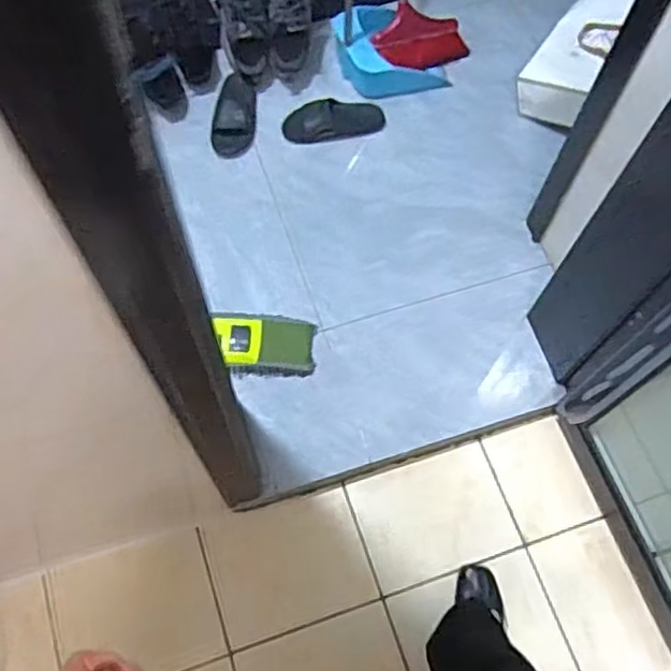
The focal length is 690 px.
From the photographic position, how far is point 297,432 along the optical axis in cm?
140.7

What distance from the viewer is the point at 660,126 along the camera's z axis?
0.980 metres

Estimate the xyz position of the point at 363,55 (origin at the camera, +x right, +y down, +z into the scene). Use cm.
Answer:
(7.0, -67.9, 170.4)

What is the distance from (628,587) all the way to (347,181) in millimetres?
1074

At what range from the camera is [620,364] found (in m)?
1.178

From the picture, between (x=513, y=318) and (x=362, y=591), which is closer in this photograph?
(x=362, y=591)

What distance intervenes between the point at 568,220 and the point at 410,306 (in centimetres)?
37.2

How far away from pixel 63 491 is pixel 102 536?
11.7 cm

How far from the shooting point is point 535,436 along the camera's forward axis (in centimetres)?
143.3

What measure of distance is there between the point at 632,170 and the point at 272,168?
853mm

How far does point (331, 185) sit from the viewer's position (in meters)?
1.647

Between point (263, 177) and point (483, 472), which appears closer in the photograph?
point (483, 472)

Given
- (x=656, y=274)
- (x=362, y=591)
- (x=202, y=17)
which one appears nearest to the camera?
(x=656, y=274)

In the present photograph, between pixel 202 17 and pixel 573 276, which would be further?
pixel 202 17

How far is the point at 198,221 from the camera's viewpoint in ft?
5.216

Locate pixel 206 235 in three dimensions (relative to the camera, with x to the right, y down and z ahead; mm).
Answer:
(-291, -224, 1574)

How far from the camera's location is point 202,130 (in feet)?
5.479

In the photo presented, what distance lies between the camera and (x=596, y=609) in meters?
1.313

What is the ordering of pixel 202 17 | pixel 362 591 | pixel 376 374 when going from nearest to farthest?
pixel 362 591, pixel 376 374, pixel 202 17

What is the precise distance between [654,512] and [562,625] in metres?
0.318

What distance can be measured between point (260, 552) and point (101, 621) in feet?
1.074

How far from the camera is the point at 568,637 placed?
4.233ft

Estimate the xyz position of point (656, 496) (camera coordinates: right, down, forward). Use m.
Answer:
(0.671, 0.338, 1.411)
